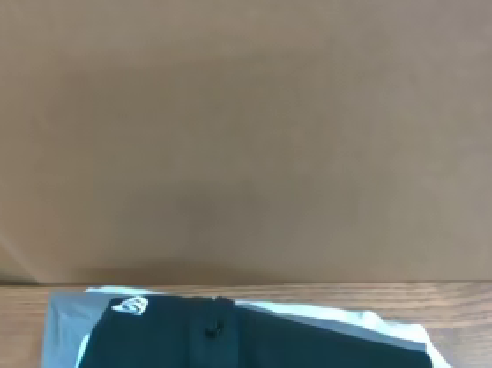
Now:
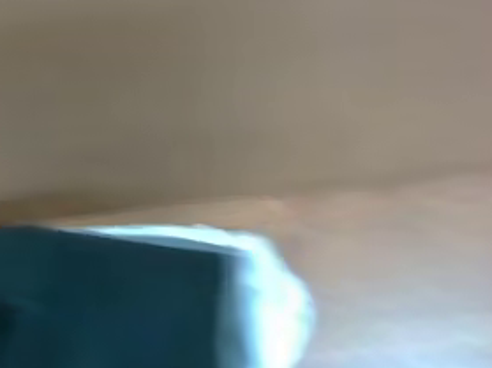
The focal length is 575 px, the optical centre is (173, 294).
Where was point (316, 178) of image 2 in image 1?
[478, 270]
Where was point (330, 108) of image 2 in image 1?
out of view
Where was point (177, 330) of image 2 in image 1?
out of view
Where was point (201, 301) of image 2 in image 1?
out of view
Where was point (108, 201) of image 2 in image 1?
[260, 273]
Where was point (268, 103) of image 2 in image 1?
[458, 197]
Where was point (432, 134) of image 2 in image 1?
out of view
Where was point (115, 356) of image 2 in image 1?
out of view
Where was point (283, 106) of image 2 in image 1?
[471, 201]
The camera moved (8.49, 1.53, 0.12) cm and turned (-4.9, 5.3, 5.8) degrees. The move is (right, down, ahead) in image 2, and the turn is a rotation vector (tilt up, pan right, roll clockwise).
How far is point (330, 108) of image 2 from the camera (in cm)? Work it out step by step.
Same point in image 1: out of view, so can't triangulate
Depth ≈ 41.7 cm
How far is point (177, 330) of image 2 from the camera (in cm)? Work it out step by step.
Same point in image 1: out of view, so can't triangulate
Depth ≈ 34.2 cm
